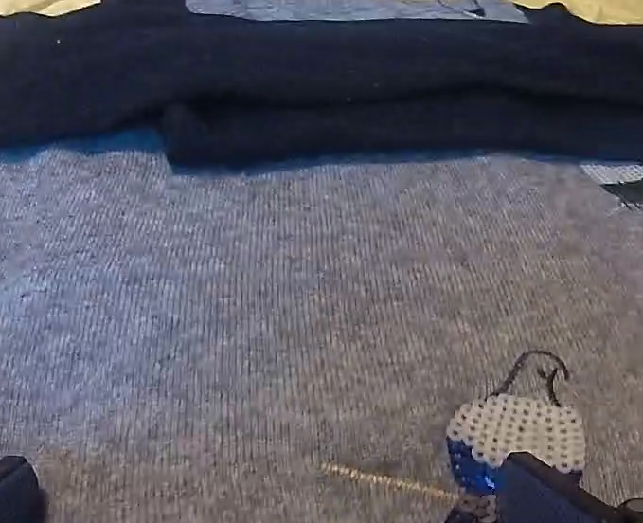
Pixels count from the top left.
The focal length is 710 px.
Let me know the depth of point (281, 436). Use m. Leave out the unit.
0.153

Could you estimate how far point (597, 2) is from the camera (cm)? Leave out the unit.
47.9

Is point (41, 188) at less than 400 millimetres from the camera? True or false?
true

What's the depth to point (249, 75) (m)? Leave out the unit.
0.267

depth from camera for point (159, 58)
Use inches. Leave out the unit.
10.8

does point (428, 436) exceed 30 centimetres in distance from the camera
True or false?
false

